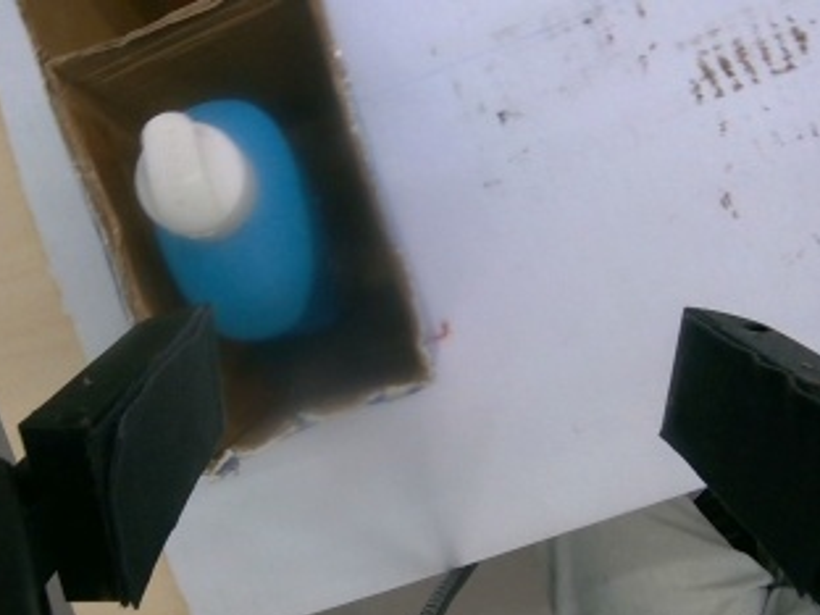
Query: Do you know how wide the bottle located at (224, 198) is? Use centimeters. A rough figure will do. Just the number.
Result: 5
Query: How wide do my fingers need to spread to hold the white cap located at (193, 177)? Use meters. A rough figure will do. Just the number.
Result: 0.03
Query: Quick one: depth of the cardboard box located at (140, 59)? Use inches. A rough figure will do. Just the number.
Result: 8
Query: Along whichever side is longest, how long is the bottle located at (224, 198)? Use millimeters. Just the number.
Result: 84
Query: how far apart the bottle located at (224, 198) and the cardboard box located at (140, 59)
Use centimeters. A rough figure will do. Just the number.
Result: 9
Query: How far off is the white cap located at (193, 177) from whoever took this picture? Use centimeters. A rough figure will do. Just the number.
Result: 16
